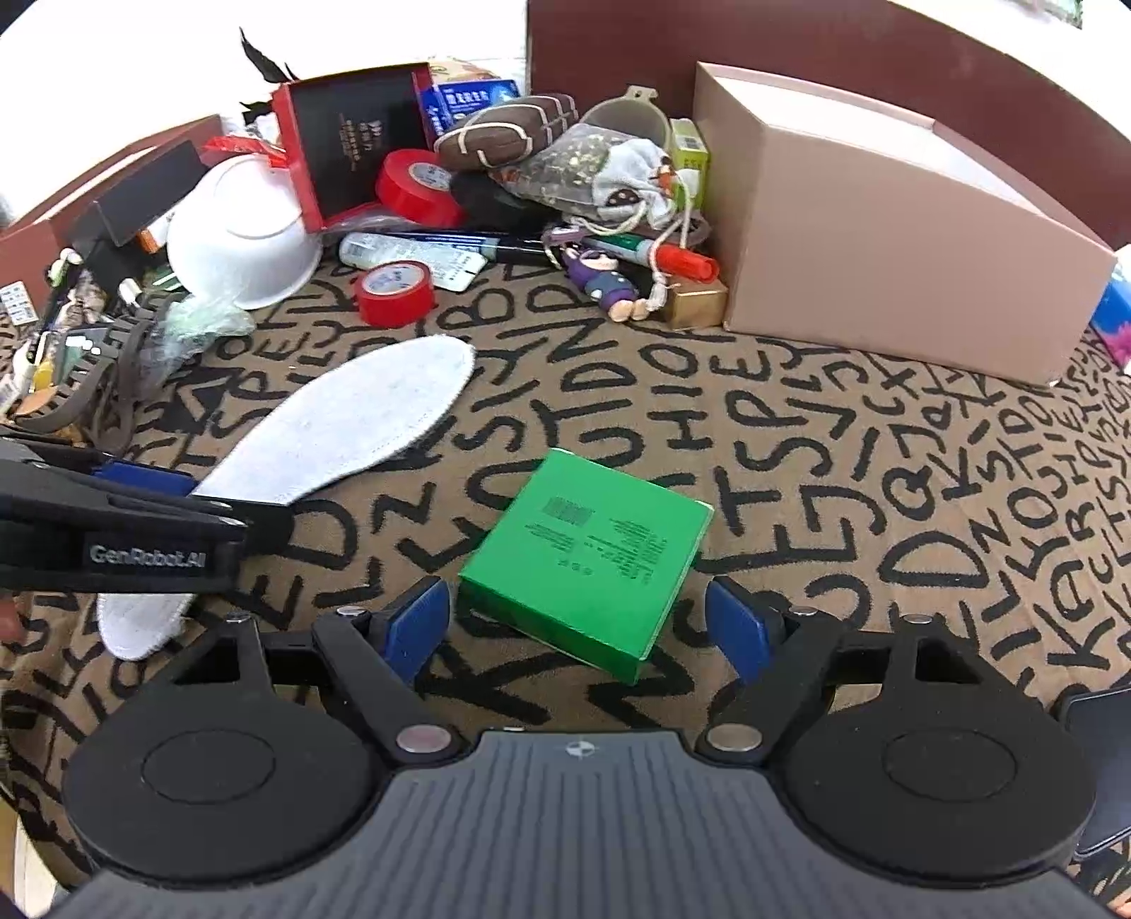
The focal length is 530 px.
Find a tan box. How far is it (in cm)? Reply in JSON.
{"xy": [866, 227], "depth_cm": 21.5}
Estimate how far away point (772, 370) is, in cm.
25.5
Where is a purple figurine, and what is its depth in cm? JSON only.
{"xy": [591, 269], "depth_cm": 28.6}
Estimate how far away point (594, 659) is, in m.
0.139
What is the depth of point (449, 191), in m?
0.310
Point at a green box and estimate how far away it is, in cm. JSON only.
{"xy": [587, 560], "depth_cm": 13.7}
